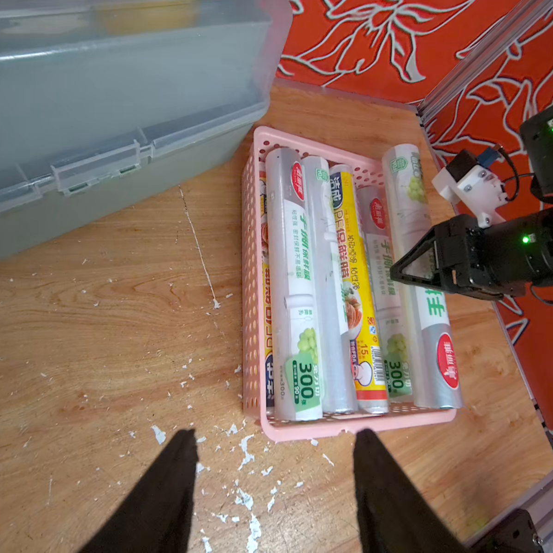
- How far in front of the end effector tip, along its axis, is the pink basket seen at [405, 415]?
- About 0.175 m along the axis.
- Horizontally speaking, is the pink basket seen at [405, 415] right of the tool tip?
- yes
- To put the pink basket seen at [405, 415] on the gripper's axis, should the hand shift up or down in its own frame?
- It's down in the gripper's frame.
